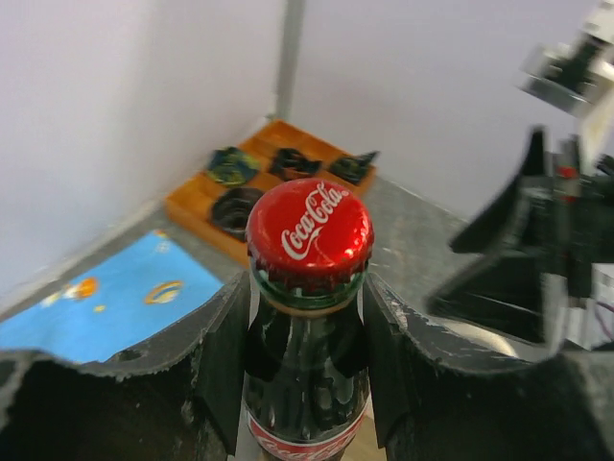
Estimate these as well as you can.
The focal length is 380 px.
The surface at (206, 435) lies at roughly 8 cm from the camera.
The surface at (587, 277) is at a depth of 21 cm.
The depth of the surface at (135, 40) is 49 cm.
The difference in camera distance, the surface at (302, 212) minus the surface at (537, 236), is -11 cm.
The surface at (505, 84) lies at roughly 66 cm from the camera.
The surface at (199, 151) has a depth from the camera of 73 cm.
